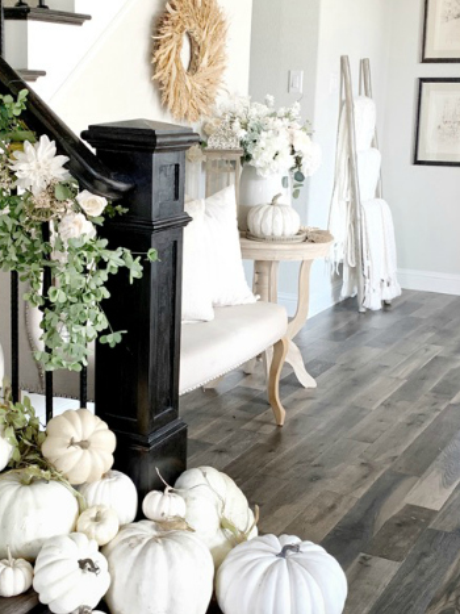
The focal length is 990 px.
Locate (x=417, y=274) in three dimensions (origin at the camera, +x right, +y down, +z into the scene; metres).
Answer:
(1.32, -0.23, 7.00)

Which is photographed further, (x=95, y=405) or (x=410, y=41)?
(x=410, y=41)

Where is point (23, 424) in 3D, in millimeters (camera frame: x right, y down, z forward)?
(-531, 300, 2523)

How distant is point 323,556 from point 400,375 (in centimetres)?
240

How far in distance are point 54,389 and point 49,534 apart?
940 mm

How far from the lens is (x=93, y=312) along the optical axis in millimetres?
2433

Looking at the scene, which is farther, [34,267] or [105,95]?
[105,95]

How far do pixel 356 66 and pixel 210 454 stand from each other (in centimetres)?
346

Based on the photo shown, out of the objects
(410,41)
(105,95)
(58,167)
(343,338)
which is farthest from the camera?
(410,41)

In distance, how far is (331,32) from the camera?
5.80 m

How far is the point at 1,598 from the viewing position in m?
2.20

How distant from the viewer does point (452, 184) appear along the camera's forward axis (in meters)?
6.78

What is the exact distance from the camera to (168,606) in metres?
2.29

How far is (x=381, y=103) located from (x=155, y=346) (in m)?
4.63

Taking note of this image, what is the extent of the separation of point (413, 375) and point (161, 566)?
108 inches

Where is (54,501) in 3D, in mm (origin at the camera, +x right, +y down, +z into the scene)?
(-417, 462, 2341)

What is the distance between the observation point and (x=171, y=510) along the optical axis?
2555 mm

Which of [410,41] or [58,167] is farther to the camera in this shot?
[410,41]

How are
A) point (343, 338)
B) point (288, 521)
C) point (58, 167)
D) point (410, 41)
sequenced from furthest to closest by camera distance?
1. point (410, 41)
2. point (343, 338)
3. point (288, 521)
4. point (58, 167)

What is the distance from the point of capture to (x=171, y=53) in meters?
4.09

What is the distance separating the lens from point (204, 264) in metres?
3.65

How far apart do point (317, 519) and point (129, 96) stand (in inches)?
74.5

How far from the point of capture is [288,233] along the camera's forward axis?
14.3ft
